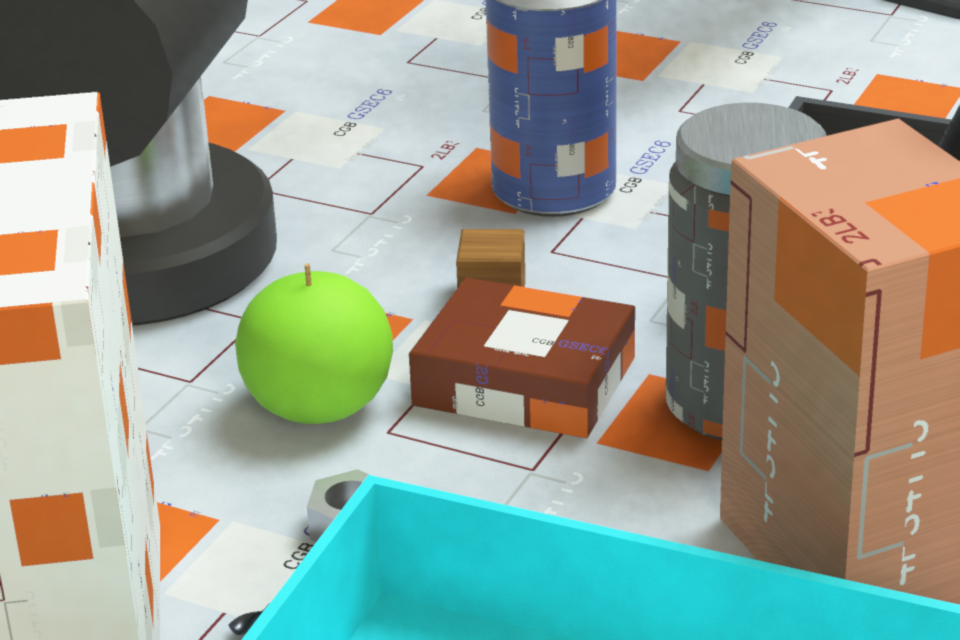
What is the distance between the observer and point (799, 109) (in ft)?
3.69

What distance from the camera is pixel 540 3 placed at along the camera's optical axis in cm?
104.0

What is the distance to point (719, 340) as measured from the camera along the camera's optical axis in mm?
894

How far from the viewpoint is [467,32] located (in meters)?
1.31

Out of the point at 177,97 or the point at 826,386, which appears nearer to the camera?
the point at 826,386

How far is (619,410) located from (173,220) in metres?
0.24

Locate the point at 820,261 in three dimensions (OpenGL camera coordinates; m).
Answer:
(0.120, 0.021, -0.747)

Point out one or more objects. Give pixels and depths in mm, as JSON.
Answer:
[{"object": "box", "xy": [523, 357], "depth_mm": 935}]

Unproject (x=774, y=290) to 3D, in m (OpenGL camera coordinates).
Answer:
(0.109, 0.011, -0.784)

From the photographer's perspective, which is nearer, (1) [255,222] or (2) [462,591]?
(2) [462,591]

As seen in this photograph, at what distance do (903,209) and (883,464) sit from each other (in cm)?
9.2

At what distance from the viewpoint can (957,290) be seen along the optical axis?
0.74 m

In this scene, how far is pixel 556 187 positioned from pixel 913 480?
0.36m

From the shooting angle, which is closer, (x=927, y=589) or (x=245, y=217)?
(x=927, y=589)

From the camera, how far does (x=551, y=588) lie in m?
0.80

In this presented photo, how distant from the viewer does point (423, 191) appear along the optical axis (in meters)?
1.13

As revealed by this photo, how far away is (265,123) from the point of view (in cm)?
120.9

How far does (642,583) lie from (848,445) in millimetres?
92
